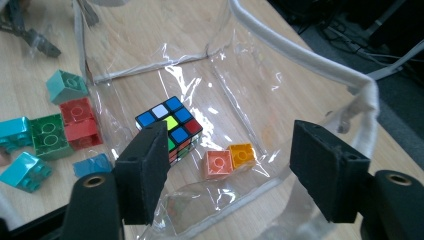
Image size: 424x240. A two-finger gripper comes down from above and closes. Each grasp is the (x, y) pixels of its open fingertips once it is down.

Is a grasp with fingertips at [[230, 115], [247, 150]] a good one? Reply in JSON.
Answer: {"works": false, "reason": "finger_hits_object"}

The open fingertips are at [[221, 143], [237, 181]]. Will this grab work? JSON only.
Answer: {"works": true}

